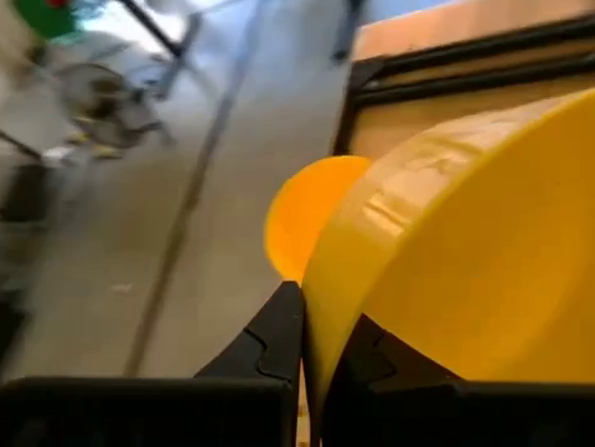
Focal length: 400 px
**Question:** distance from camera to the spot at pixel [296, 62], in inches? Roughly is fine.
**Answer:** approximately 81 inches

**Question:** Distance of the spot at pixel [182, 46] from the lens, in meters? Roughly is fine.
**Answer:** approximately 2.70 meters

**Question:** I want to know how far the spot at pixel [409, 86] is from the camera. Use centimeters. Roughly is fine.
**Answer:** approximately 59 centimeters

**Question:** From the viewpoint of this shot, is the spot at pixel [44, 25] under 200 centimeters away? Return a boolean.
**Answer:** false

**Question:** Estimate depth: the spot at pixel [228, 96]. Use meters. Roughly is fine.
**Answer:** approximately 2.21 meters

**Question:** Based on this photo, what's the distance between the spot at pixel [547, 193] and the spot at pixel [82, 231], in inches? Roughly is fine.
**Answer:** approximately 102 inches

